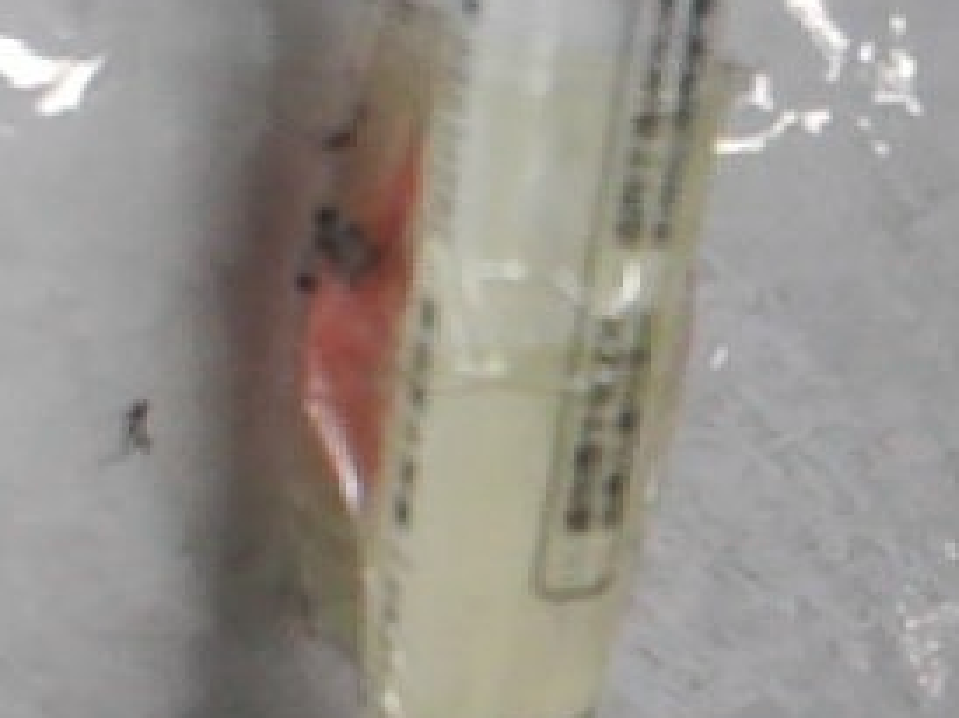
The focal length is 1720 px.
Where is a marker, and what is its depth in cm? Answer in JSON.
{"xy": [586, 89], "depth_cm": 8.3}
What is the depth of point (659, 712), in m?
0.147
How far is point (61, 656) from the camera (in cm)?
11.4
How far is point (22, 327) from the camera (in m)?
0.105
